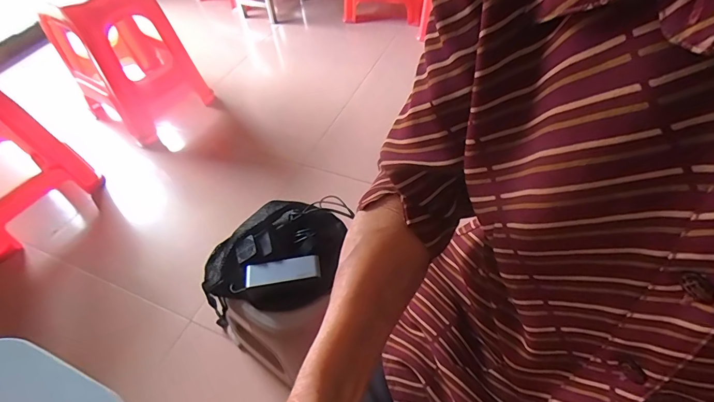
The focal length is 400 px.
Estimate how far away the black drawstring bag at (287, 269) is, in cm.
74.9
